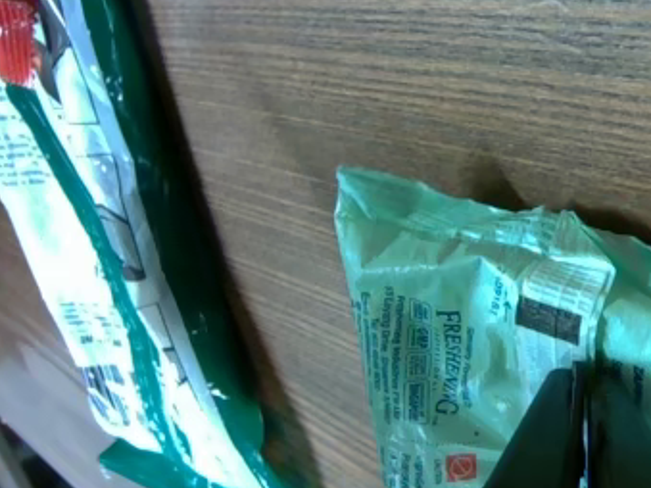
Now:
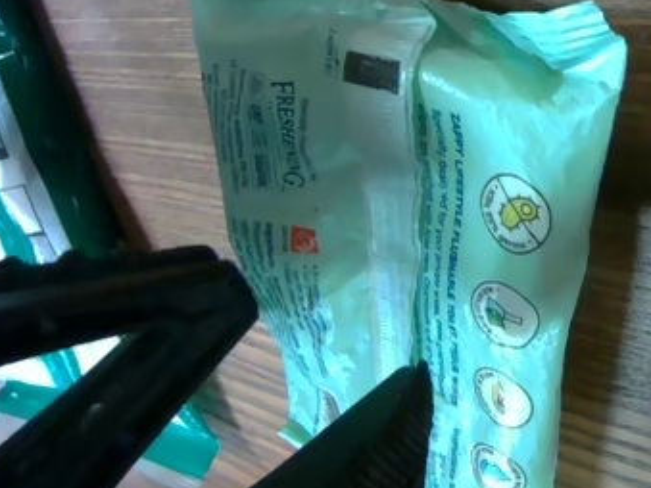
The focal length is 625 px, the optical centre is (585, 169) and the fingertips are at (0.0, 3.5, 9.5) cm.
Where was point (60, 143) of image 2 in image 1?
[192, 261]
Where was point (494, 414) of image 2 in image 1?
out of view
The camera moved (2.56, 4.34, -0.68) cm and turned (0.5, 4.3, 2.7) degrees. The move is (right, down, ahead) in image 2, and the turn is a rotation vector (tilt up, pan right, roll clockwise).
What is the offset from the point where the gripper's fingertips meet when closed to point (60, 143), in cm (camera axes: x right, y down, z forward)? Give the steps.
Match in image 1: (192, 261)
Lens distortion: small
Corrected for the turn = (192, 261) rotated by (-0.5, -4.3, -2.7) degrees = (128, 292)
Parallax in y = 292 − 143 = 149 px
Pixels from centre = 292 − 169 = 123 px
Depth = (focal length × move down − pixels from centre × move ahead) / parallax = (625 × 4.34 − 123 × (-0.68)) / 149 = (2712.5 − (-83.64)) / 149 = 2796.14 / 149 = 18.8 cm
Right of the camera ≈ -16.0 cm
Down from the camera ≈ -0.8 cm
From the fingertips = (right, down, depth) − fingertips = (-16.0, -0.8, 18.8) − (0.0, 3.5, 9.5) = (-16.0, -4.3, 9.3) cm
Would closing now pinch that exact spot? no
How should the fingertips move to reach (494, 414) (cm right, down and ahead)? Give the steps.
Match in image 1: out of view, so can't triangulate
Depth by eye ≈ 11.4 cm
Right of the camera = (x − centre x) × depth / focal length = (494 − 585) × 11.4 / 625 = -1.7 cm
Down from the camera = (y − centre y) × depth / focal length = (414 − 169) × 11.4 / 625 = 4.5 cm
From the fingertips = (right, down, depth) − fingertips = (-1.7, 4.5, 11.4) − (0.0, 3.5, 9.5) = (-1.7, 1.0, 1.9) cm
Would closing now pinch that exact spot? maybe
